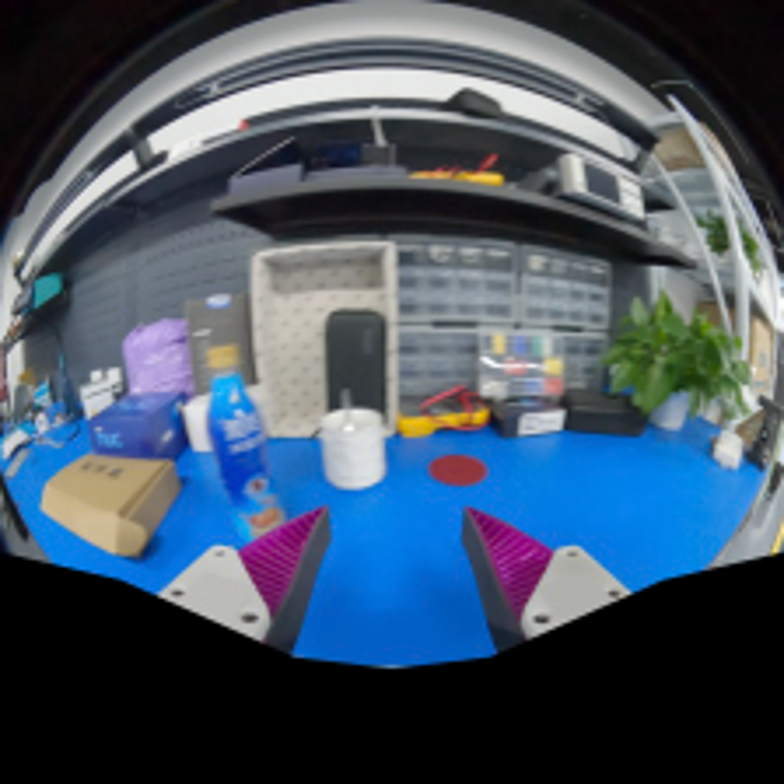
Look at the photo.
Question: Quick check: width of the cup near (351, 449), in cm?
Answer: Something like 8.4 cm.

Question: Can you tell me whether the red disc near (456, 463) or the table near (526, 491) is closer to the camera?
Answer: The table is closest.

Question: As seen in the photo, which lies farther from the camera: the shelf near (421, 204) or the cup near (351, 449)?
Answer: My answer is the shelf.

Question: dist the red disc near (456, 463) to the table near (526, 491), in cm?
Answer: I get 12.2 cm.

